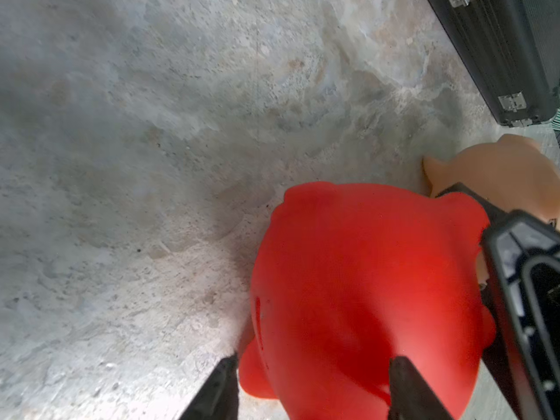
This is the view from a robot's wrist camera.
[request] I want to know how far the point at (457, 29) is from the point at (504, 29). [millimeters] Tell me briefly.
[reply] Just about 40 mm.
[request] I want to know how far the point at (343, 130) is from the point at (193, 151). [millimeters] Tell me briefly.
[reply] Just about 108 mm.
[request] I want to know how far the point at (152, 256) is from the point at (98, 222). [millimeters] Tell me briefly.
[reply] Just about 26 mm.
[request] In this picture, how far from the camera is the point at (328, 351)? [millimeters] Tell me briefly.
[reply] 108 mm from the camera.
